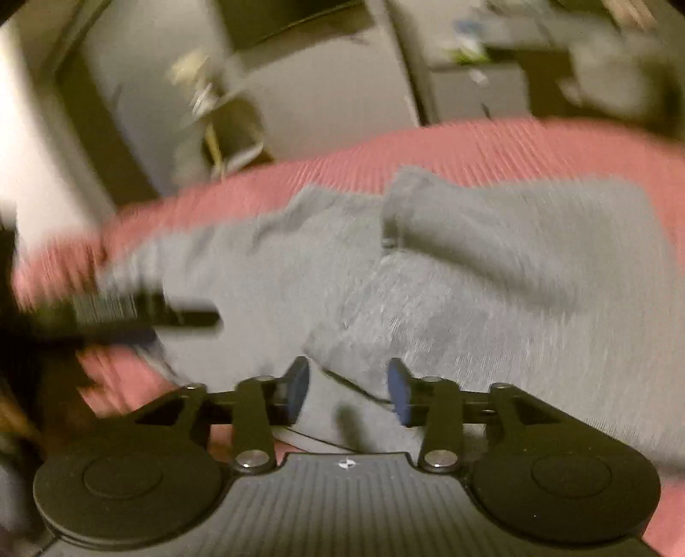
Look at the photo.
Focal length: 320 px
shallower of pixel (573, 83) and pixel (142, 259) - Pixel (142, 259)
pixel (480, 381) depth - 16.9 cm
pixel (400, 160) distance from viewpoint - 44.1 cm
lens-to-pixel (451, 390) distance - 8.7 cm
